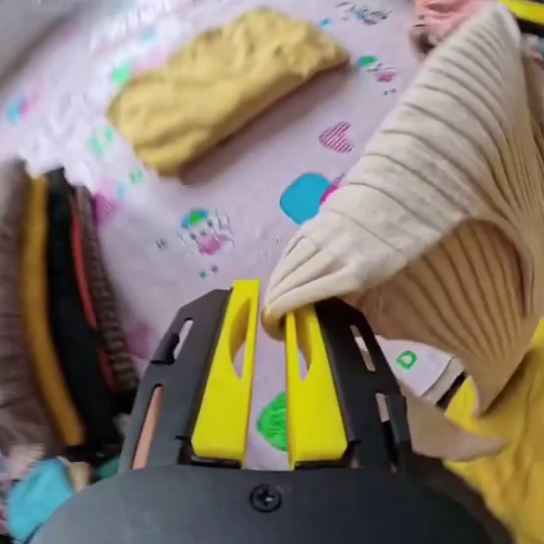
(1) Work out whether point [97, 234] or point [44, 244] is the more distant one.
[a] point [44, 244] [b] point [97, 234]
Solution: b
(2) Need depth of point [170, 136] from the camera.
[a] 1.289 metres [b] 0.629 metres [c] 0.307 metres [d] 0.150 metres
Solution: b
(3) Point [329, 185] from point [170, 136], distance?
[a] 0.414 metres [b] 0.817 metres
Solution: a
